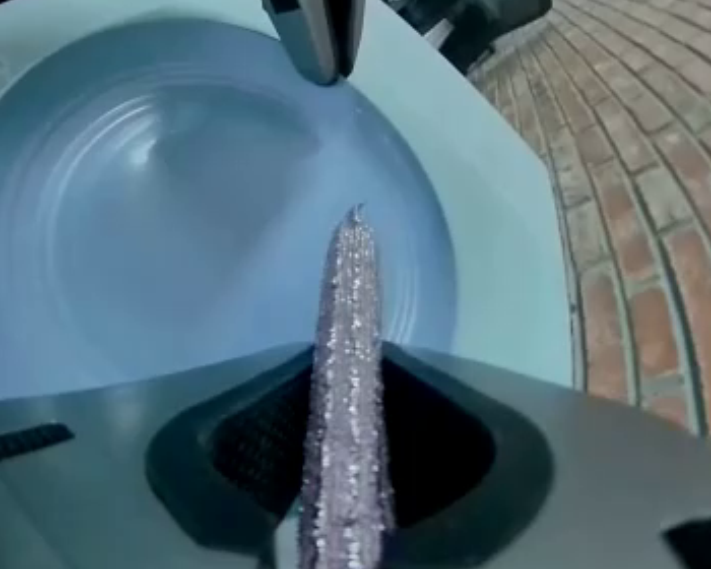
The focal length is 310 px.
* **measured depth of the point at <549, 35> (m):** 0.74
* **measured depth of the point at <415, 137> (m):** 0.27
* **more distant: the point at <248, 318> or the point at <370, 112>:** point at <370, 112>
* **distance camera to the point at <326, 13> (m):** 0.13
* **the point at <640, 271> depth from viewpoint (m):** 0.29
